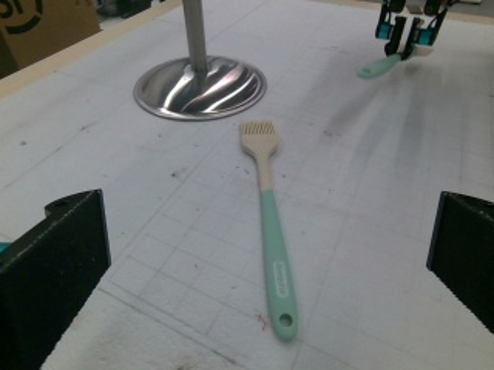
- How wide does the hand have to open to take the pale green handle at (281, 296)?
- 0.015 meters
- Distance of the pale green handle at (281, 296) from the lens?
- 0.190 meters
